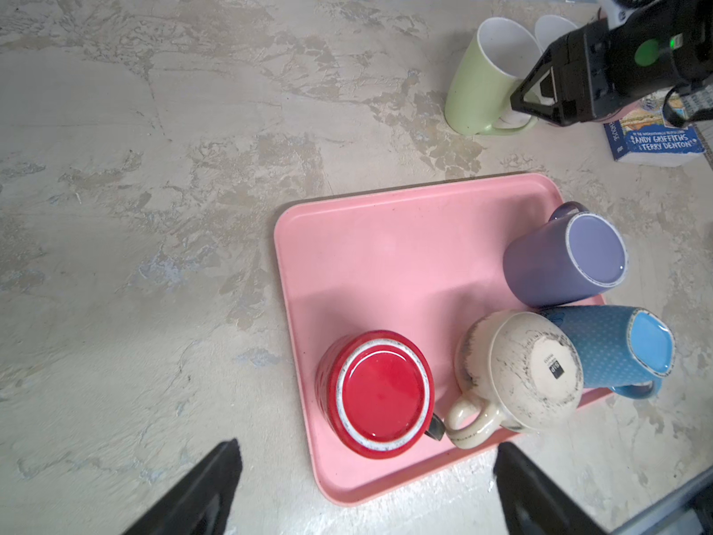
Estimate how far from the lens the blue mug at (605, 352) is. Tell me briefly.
Along the camera's viewing axis, the blue mug at (605, 352) is 10.1 inches out.
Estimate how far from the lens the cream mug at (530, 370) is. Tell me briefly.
Along the camera's viewing axis, the cream mug at (530, 370) is 9.4 inches out.
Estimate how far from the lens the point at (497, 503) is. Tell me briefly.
Along the camera's viewing axis, the point at (497, 503) is 11.7 inches out.
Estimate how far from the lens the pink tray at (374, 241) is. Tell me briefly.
Along the camera's viewing axis, the pink tray at (374, 241) is 13.3 inches out.
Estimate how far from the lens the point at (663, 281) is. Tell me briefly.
Along the camera's viewing axis, the point at (663, 281) is 16.1 inches out.
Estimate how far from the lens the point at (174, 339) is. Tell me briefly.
Along the camera's viewing axis, the point at (174, 339) is 11.1 inches out.
